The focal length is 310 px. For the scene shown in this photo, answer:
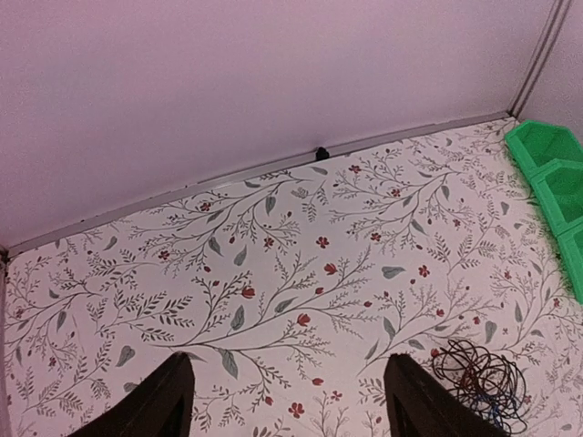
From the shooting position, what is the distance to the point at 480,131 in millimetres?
558

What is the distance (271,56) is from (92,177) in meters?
0.303

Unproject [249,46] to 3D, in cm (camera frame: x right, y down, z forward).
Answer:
(-4.8, -20.2, 33.6)

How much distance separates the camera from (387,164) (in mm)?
491

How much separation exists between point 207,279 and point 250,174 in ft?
0.606

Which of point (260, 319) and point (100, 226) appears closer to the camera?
point (260, 319)

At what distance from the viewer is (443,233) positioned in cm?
41.5

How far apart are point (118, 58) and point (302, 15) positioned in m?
0.222

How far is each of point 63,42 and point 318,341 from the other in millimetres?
438

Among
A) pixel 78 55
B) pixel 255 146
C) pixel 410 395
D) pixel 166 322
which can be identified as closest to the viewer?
pixel 410 395

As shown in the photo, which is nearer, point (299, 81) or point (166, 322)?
point (166, 322)

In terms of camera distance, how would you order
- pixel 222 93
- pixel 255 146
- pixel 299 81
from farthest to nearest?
pixel 255 146, pixel 299 81, pixel 222 93

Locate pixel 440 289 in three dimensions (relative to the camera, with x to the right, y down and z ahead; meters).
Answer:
(0.198, 0.098, 0.365)

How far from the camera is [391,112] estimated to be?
1.698 ft

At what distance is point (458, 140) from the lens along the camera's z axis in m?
0.535

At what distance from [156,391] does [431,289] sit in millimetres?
372

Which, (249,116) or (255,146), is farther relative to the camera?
(255,146)

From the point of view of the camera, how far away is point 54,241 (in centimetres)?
40.2

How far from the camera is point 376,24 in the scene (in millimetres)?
362

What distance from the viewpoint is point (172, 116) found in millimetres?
374

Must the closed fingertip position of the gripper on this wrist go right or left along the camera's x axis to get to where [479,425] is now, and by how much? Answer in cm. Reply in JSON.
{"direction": "right", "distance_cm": 4.3}

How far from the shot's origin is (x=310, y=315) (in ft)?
1.148

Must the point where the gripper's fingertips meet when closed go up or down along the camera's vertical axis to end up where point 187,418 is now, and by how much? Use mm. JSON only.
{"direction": "down", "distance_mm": 20}

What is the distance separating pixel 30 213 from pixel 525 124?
0.905 metres

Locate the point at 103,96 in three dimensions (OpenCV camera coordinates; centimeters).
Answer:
(-22.1, -14.1, 30.7)

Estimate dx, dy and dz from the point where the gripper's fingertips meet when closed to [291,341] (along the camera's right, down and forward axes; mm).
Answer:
(3, 92, 239)

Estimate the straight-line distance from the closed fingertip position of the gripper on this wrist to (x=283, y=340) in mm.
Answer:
255
